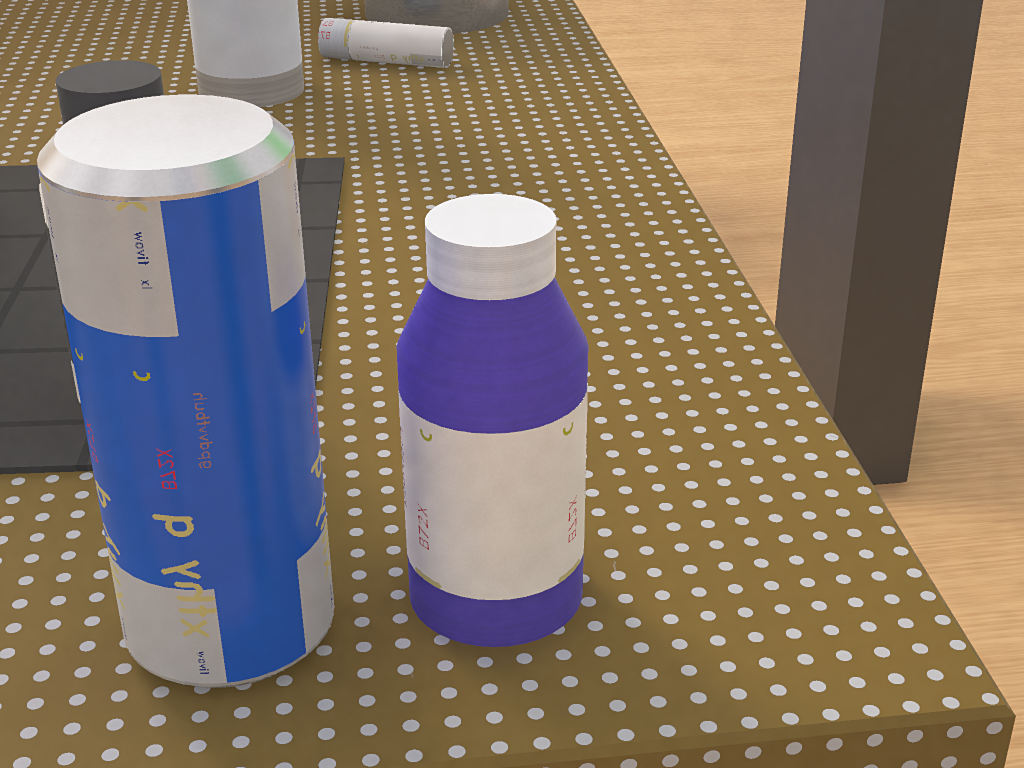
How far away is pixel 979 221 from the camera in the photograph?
8.224 feet

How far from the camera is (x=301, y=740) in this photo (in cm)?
33.4

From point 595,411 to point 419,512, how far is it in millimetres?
121

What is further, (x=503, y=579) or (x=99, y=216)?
(x=503, y=579)

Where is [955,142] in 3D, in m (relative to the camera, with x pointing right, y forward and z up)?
(0.487, 1.580, 0.265)

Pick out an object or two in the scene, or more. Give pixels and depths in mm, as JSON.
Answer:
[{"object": "can", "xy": [195, 379], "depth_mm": 302}, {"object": "battery", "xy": [386, 42], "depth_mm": 758}]

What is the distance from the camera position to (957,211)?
2545 millimetres

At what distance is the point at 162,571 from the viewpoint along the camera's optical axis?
0.33 meters

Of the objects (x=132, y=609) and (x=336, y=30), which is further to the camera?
(x=336, y=30)

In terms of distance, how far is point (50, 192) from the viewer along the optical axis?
0.29m

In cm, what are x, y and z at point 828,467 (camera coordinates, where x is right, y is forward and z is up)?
(9.5, 43.2, -2.5)

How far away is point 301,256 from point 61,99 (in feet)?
0.46

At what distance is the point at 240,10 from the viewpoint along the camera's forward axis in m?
0.69

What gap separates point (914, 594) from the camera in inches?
14.93

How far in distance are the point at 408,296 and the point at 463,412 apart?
209 mm

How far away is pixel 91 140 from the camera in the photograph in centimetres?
29.7

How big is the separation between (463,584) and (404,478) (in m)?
0.03

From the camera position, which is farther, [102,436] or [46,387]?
[46,387]
